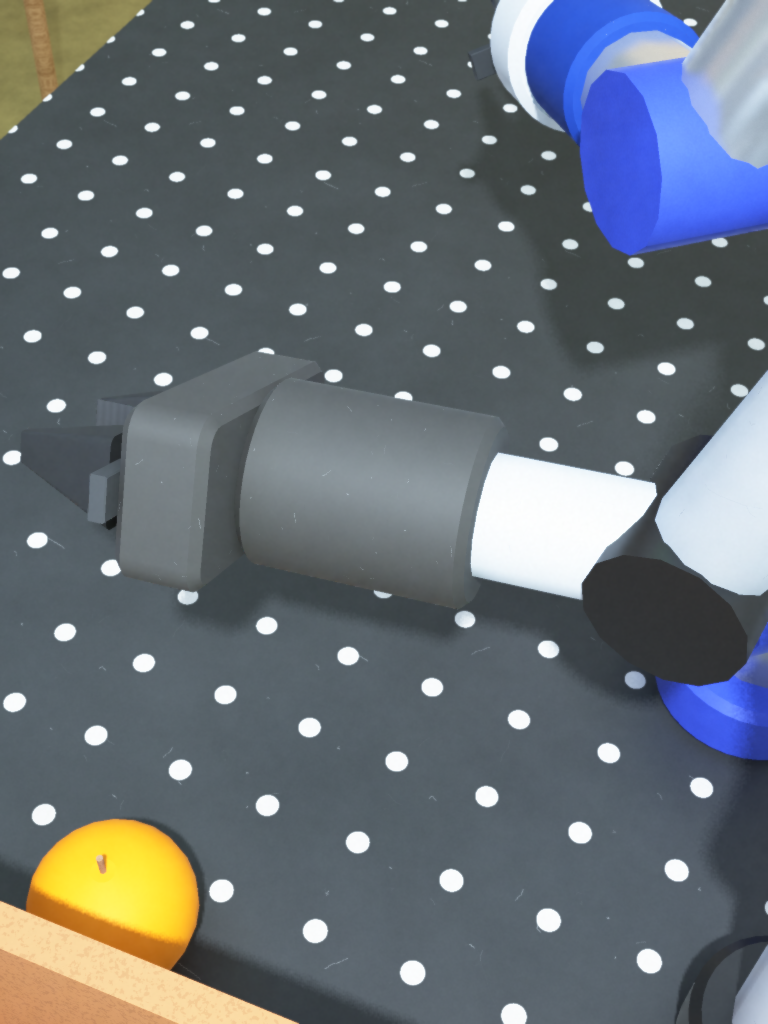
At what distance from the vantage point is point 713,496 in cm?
35.7

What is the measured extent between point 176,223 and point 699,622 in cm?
53.1

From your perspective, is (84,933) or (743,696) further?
(743,696)

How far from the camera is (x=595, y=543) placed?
412 mm

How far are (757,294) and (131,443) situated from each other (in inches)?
20.06

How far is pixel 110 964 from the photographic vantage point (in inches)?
15.79

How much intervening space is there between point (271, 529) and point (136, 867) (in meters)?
0.148

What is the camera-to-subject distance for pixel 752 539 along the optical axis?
0.354 metres

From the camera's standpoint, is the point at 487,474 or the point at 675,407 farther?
the point at 675,407

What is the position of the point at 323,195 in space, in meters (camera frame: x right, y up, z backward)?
(-0.039, 0.204, -0.853)

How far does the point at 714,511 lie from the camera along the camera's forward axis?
14.15 inches

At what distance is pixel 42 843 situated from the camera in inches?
21.86

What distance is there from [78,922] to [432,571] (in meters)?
0.189

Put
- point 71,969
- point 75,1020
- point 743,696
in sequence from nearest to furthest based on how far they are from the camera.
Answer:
point 71,969 < point 75,1020 < point 743,696

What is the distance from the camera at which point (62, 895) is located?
1.580 feet

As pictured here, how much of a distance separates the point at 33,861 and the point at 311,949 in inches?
4.80

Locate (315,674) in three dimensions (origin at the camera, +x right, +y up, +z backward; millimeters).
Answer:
(-32, -75, -614)

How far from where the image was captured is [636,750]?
592 millimetres

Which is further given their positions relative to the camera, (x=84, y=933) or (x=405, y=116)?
(x=405, y=116)

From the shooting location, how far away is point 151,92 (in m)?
0.925

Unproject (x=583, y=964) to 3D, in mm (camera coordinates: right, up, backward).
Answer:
(79, -180, -528)

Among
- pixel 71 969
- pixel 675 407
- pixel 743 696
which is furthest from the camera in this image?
pixel 675 407

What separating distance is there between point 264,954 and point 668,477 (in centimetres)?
25.5
